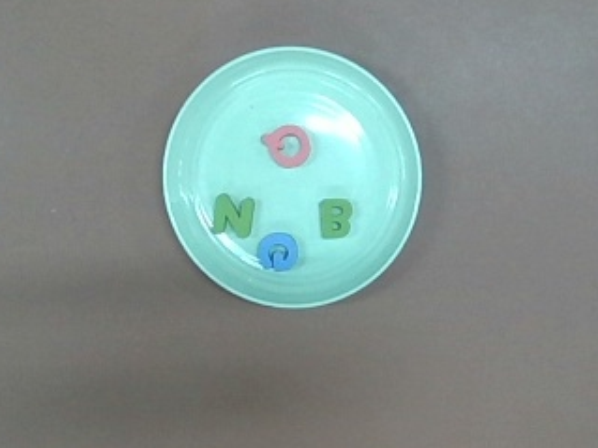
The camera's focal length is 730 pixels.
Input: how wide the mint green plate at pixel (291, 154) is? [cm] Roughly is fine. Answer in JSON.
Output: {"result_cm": 20}
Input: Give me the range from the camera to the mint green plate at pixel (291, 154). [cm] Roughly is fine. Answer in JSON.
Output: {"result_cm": 57}
